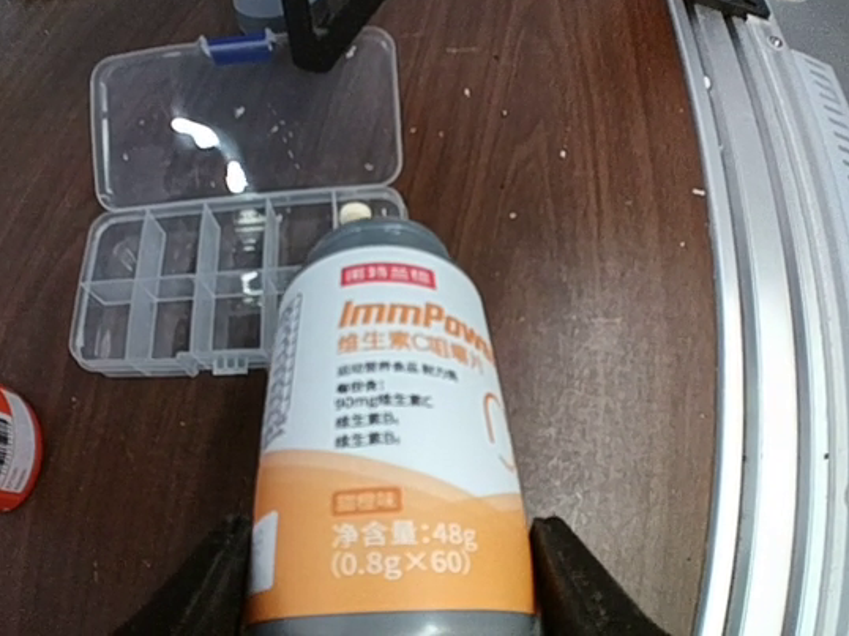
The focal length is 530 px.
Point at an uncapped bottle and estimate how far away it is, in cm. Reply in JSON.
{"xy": [388, 415], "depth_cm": 8.3}
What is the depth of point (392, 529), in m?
0.069
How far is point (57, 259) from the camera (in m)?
0.208
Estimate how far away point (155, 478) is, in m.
0.167
